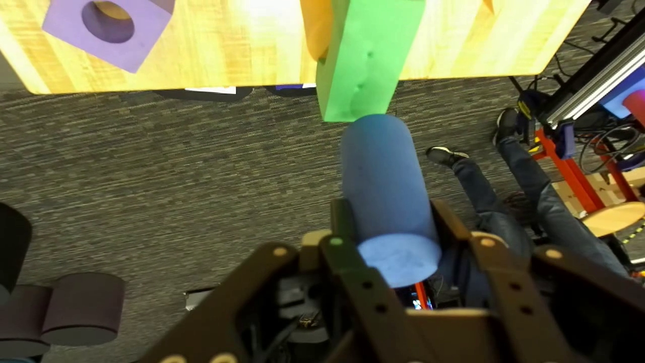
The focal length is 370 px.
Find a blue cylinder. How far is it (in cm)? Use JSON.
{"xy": [389, 191], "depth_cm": 15.7}
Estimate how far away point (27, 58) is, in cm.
36.4
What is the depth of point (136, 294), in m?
3.71
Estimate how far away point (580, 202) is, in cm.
212.9
